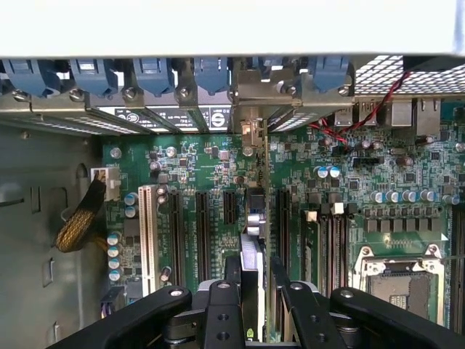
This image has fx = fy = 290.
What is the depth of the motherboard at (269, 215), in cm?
23.0
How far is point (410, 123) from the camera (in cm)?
19.4
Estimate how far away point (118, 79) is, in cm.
10.3
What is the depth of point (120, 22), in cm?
6.5
